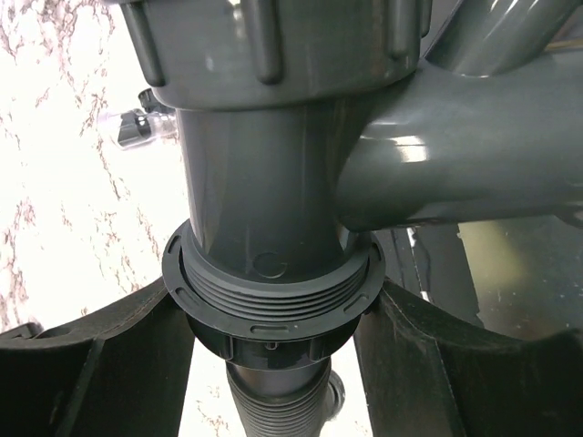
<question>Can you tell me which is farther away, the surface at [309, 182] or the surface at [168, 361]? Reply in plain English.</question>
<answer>The surface at [168, 361], by depth.</answer>
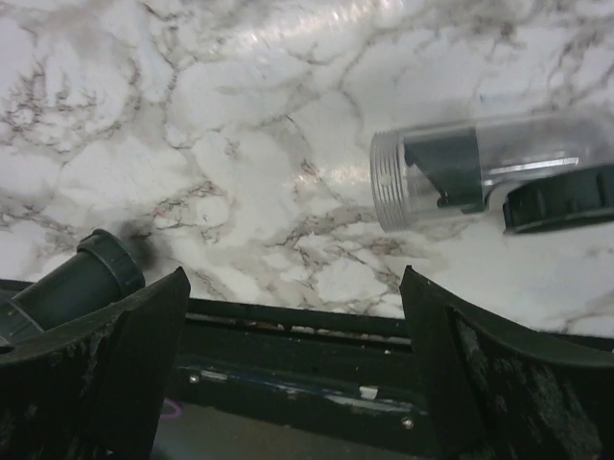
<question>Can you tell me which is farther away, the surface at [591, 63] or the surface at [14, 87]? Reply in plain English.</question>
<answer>The surface at [14, 87], by depth.</answer>
